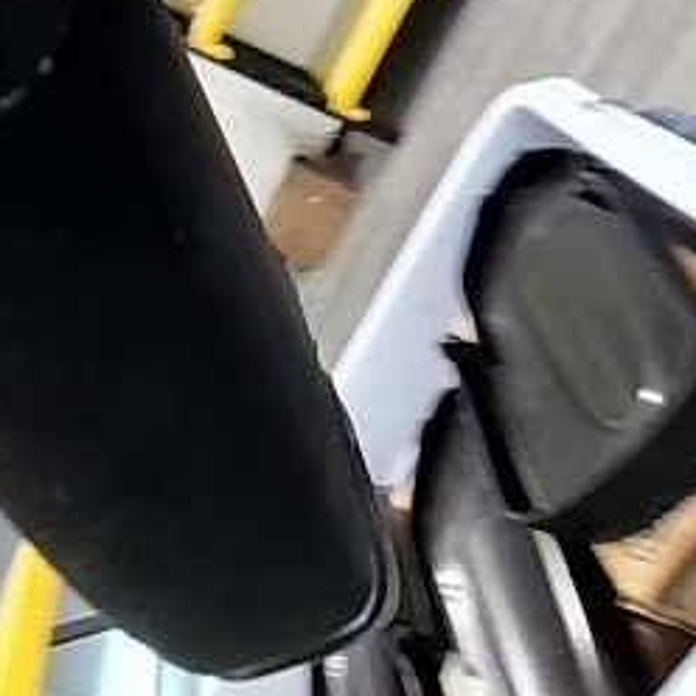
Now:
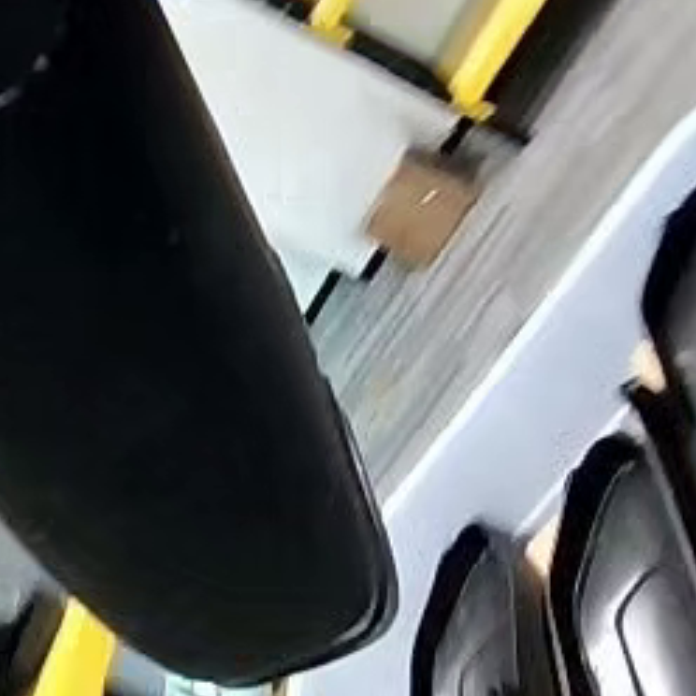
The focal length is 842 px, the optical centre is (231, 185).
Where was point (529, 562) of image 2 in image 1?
[395, 509]
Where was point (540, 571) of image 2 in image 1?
[403, 514]
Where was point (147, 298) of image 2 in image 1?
on the gripper
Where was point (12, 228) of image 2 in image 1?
on the gripper
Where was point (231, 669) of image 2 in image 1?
on the gripper
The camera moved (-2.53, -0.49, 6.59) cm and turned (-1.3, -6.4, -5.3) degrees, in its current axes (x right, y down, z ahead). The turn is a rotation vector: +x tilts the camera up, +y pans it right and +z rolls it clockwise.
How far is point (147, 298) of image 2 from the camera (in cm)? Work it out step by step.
Same point in image 1: it moves with the camera, so can't triangulate
Depth by eye: about 6.7 cm
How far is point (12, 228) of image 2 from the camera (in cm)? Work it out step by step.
Same point in image 1: it moves with the camera, so can't triangulate
Depth by eye: about 6.3 cm
